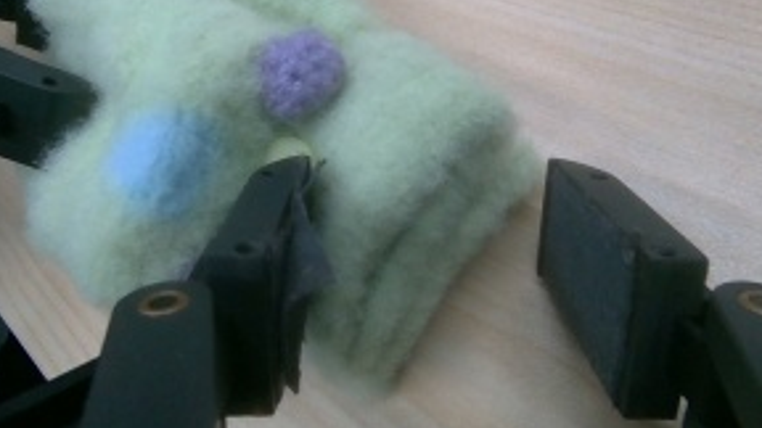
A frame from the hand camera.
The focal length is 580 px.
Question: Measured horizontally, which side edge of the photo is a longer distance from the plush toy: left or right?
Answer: right

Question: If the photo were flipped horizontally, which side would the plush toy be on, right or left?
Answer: right

